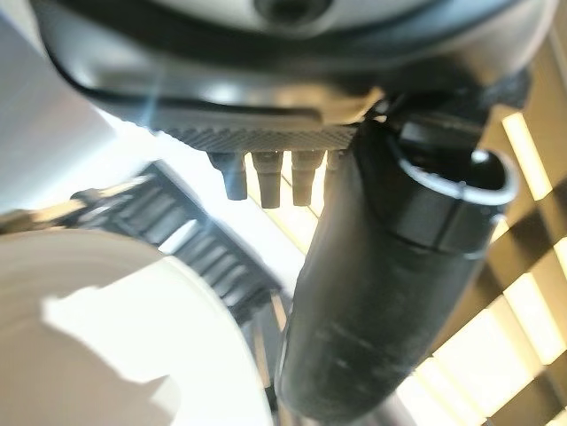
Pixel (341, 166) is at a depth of 6.1 centimeters.
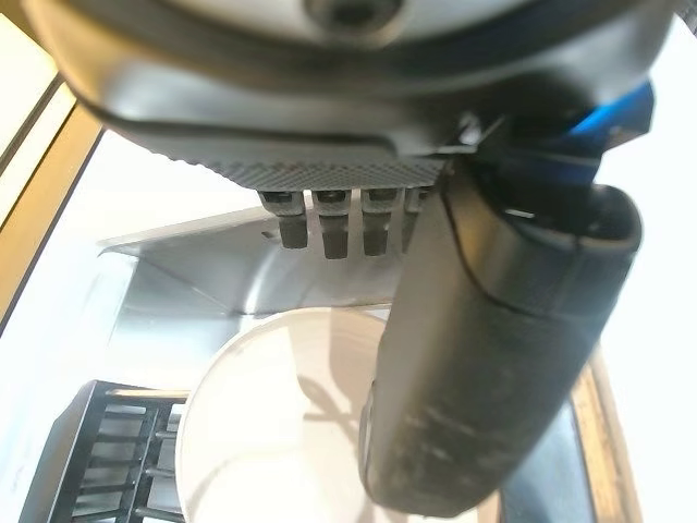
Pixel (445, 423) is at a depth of 6.9 centimeters.
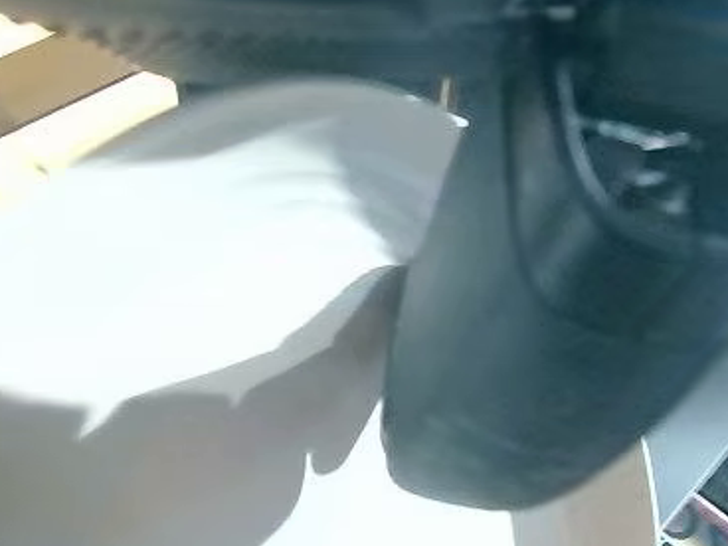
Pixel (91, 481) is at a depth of 10.2 centimeters.
